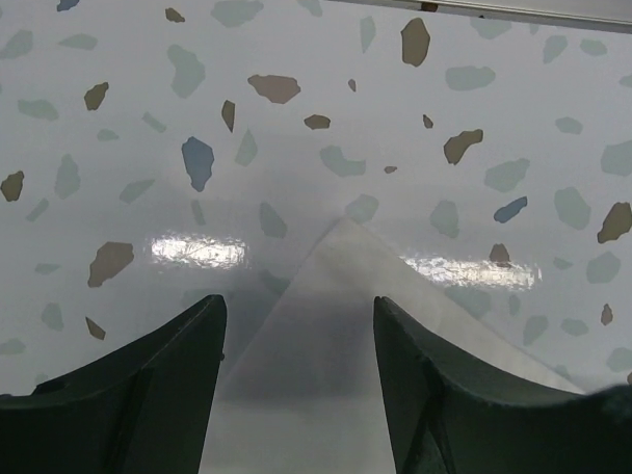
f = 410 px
**Question:** Which is further into the scene, pixel [600, 303] or pixel [424, 426]?
(A) pixel [600, 303] (B) pixel [424, 426]
**Answer:** A

**Question:** Estimate how far from the lens pixel [169, 94] is.
(A) 261 mm (B) 164 mm
**Answer:** B

**Question:** What's the z-distance of pixel [170, 252] from the camera?
(A) 82 mm (B) 42 mm (C) 21 mm (D) 162 mm
**Answer:** D

**Question:** How far does pixel [70, 286] lie from the point of view of this shot?
(A) 227 mm (B) 161 mm (C) 320 mm
**Answer:** B

**Question:** From the camera, how far is pixel [54, 28]?
(A) 326 mm (B) 41 mm (C) 82 mm (D) 163 mm
**Answer:** D

**Question:** Depth of pixel [253, 20] from the viewer?
(A) 575 mm (B) 166 mm (C) 309 mm (D) 1071 mm
**Answer:** B

